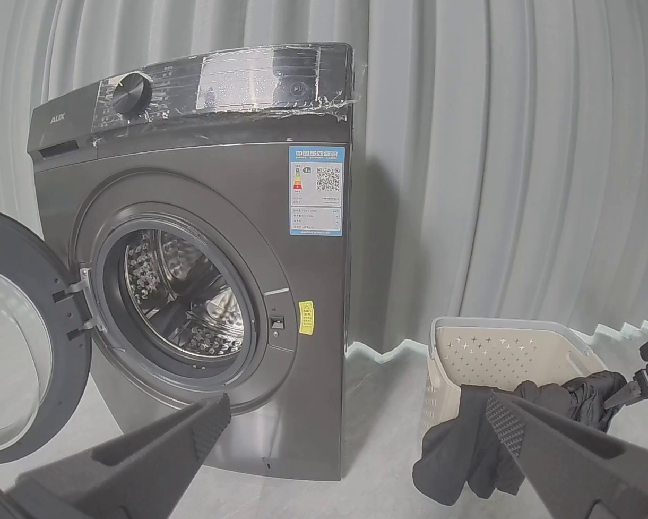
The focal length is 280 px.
The distance from the surface at <218, 451> to the surface at <252, 53> is 755 mm.
The distance from the camera to the surface at <273, 290> comes out to 398 mm.
The 3D distance between the surface at <358, 402> and the surface at <112, 142> comes to 890 mm.
The depth of the surface at <362, 151> exceeds that of the surface at <252, 53> by 566 mm.
In the depth comparison of the surface at <358, 402> and the surface at <416, 239>, the closer one is the surface at <358, 402>.
